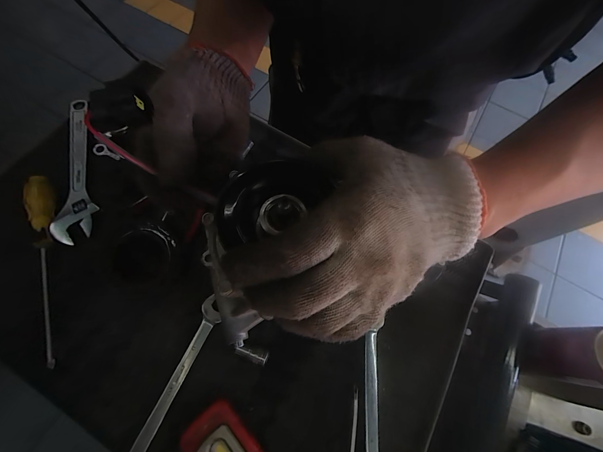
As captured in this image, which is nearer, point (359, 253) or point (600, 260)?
point (359, 253)

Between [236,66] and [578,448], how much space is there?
1.894 feet

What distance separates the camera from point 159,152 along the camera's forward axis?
21.5 centimetres

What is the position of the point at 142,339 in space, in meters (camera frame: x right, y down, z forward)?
(-0.194, 0.138, 0.325)

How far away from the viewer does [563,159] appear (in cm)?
16.7

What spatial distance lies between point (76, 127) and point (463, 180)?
0.53m

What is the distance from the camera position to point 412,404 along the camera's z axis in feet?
1.02

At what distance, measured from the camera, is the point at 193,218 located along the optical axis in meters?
0.38

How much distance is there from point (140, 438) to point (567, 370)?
1.596 feet

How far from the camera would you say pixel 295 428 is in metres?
0.30

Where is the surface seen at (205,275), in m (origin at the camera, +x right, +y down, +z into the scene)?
(-0.139, 0.072, 0.386)

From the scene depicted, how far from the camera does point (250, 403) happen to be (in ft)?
1.00

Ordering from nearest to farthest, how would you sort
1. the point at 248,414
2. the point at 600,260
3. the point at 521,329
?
the point at 248,414, the point at 521,329, the point at 600,260

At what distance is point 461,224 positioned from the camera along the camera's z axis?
0.17 metres

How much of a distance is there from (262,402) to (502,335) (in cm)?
34.0

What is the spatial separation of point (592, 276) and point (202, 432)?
1899 millimetres

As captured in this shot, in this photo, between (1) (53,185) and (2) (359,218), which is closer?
(2) (359,218)

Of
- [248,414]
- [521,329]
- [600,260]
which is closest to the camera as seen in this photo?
[248,414]

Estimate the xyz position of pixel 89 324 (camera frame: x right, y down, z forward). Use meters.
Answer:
(-0.249, 0.116, 0.313)

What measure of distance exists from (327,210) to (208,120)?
0.492 ft

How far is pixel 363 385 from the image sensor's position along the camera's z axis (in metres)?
0.31

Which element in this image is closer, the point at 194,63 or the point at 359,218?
the point at 359,218

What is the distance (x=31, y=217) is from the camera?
344 mm
